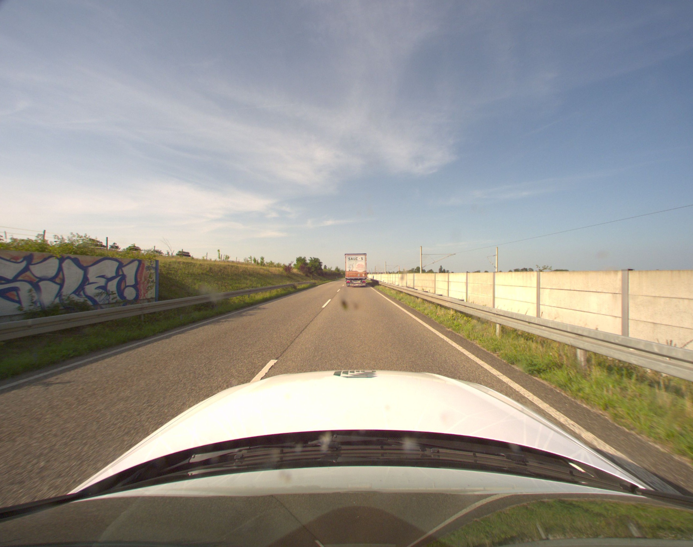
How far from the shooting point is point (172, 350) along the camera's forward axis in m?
5.40

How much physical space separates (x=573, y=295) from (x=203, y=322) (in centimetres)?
1725

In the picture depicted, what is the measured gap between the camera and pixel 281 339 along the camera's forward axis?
6196 millimetres

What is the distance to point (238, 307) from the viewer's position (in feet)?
40.1

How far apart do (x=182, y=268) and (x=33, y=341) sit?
14.0m

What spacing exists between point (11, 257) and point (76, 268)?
1.53 m

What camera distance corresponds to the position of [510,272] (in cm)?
1893

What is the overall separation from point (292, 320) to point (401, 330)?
384 cm

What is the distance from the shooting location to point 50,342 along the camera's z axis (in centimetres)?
679

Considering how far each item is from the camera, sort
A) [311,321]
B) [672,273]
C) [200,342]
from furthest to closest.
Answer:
1. [672,273]
2. [311,321]
3. [200,342]

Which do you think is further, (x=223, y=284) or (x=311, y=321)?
(x=223, y=284)

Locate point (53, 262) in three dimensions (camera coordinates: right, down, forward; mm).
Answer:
(-8482, -255, 7380)

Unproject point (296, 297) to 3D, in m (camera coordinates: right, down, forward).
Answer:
(-4.09, 1.84, 19.19)

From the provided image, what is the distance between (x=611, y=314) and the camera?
1153 centimetres

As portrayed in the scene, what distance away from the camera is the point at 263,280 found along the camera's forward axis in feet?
100

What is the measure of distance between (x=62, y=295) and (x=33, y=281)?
810 mm

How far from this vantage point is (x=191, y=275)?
1893 centimetres

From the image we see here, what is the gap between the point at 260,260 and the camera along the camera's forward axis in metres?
56.1

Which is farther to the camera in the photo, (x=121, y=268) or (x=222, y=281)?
(x=222, y=281)

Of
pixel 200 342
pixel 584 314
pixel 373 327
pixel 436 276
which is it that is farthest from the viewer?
pixel 436 276

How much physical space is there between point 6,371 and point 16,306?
401 cm

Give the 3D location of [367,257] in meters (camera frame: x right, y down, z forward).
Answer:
(1.90, -1.62, 30.38)

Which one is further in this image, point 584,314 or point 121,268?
point 584,314
